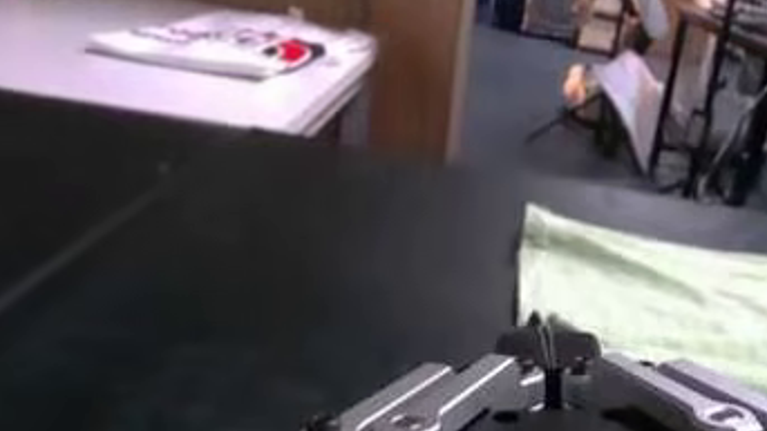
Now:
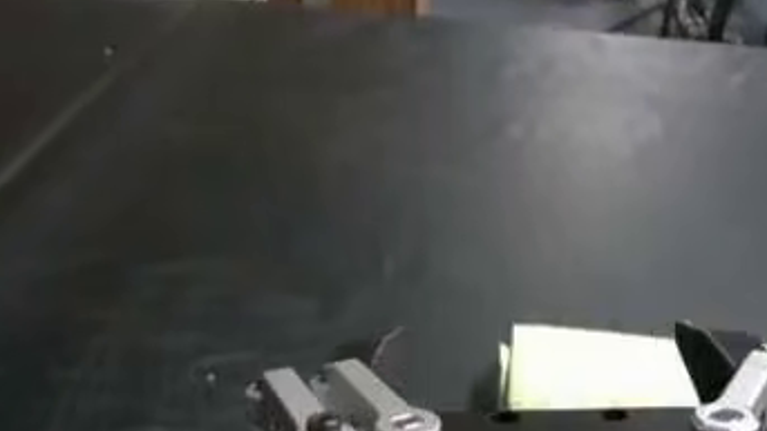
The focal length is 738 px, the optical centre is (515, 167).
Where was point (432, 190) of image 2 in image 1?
[446, 309]
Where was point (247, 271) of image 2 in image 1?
[268, 361]
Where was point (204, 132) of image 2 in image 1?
[243, 241]
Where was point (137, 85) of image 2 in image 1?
[187, 197]
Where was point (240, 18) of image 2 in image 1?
[283, 148]
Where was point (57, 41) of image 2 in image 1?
[121, 154]
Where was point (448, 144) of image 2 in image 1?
[465, 270]
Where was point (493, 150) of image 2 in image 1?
[506, 279]
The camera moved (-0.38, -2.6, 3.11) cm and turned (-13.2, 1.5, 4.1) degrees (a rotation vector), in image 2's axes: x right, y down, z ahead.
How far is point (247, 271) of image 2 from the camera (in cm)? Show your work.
Match in image 1: (268, 361)
Lens distortion: small
With the camera's turn undone = (268, 361) rotated by (13.2, -1.5, -4.1) degrees = (264, 205)
Shift in y = 205 - 271 = -66 px
Pixels from centre = 205 - 167 = 38 px
Depth = (focal length * move down - pixels from centre * move ahead) / shift = (738 * (-2.6) - 38 * 3.11) / (-66) = (-1918.8 - 118.18) / (-66) = -2036.98 / (-66) = 30.9 cm
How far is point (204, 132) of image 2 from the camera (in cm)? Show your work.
Match in image 1: (243, 241)
Lens distortion: small
With the camera's turn undone = (243, 241) rotated by (13.2, -1.5, -4.1) degrees = (221, 90)
Shift in y = 90 - 132 = -42 px
Pixels from centre = 90 - 167 = -77 px
Depth = (focal length * move down - pixels from centre * move ahead) / shift = (738 * (-2.6) - (-77) * 3.11) / (-42) = (-1918.8 - (-239.47)) / (-42) = -1679.33 / (-42) = 40.0 cm
